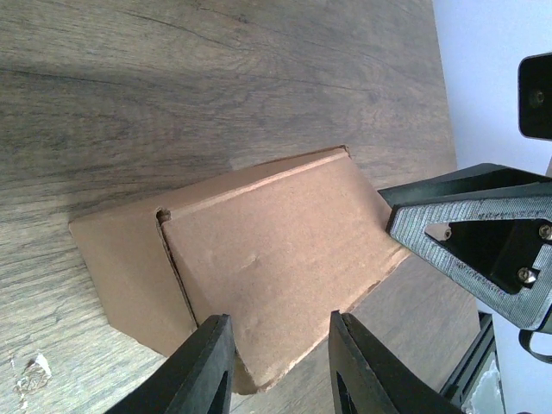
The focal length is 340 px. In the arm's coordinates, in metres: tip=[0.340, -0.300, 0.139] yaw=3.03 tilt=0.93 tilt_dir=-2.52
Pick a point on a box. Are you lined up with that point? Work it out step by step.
Box: pixel (274, 245)
Going straight down, the gripper lands at: (259, 328)
Offset right in the picture ≈ 0.015 m
Offset up in the picture ≈ 0.026 m
Picture right, in the arm's axes = (cos(yaw), sin(yaw)) = (cos(3.03), sin(3.03)) = (-0.994, 0.111)
Picture up, in the arm's axes = (-sin(yaw), cos(yaw)) = (-0.111, -0.994)
Move = offset right × picture right + offset up × picture up = 0.015 × (-0.994, 0.111) + 0.026 × (-0.111, -0.994) = (-0.018, -0.024) m
Target = tip + move = (0.340, -0.300) + (-0.018, -0.024) = (0.322, -0.324) m
Length of the move = √((-0.018)² + (-0.024)²) = 0.030 m
Lined up (within 0.02 m)? 0.030 ≥ 0.02, so no
